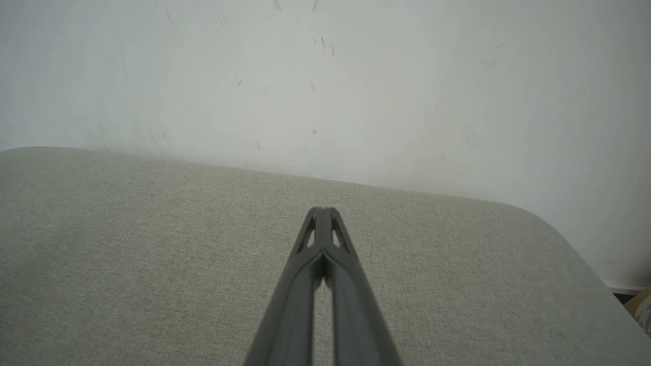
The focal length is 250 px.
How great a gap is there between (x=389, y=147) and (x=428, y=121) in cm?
8.3

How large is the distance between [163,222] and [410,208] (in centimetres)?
33.7

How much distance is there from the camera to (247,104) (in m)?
0.502

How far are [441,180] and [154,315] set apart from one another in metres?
0.520

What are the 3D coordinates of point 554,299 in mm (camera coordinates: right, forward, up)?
(245, 257, -106)

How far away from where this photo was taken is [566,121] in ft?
1.376

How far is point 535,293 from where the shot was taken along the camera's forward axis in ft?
0.860

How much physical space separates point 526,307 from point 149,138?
0.750 metres

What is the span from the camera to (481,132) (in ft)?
1.504

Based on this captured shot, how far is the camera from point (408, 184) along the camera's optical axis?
541 millimetres

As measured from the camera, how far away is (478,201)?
1.409 feet

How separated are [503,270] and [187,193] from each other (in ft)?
1.388

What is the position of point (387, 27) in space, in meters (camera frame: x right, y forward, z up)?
(0.099, 0.394, 0.277)

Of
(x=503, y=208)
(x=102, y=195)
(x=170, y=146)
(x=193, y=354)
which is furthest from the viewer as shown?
(x=170, y=146)

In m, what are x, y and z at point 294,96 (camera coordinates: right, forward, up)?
(-0.059, 0.479, 0.200)

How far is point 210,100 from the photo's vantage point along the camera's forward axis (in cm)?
50.9

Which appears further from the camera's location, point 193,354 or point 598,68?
point 598,68

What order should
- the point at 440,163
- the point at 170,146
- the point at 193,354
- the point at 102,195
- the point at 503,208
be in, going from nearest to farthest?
the point at 193,354
the point at 102,195
the point at 503,208
the point at 440,163
the point at 170,146

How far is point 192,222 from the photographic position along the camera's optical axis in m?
0.308

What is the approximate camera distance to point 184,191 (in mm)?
366

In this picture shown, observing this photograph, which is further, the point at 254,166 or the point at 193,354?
the point at 254,166

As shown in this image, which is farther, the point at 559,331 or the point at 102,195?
the point at 102,195

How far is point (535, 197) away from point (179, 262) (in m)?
0.640
